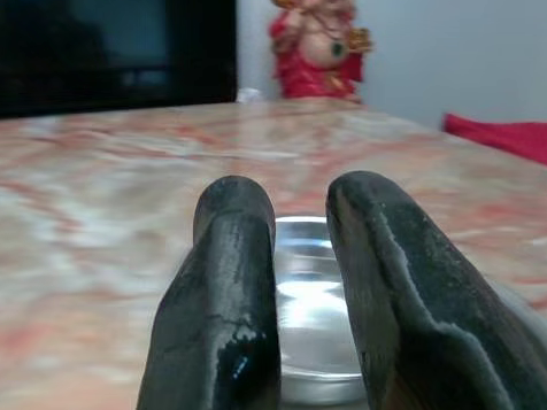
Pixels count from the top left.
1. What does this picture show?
Two dark gripper fingers are over a shiny silver container on a marble-patterned surface, with a dark screen, a colorful figurine and some red cloth in the background.
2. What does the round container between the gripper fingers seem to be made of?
It seems to be made of shiny metal.
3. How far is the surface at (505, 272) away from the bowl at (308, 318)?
~17.2 centimeters
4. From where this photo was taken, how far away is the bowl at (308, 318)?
~27.5 centimeters
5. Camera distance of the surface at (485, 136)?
~92.7 centimeters
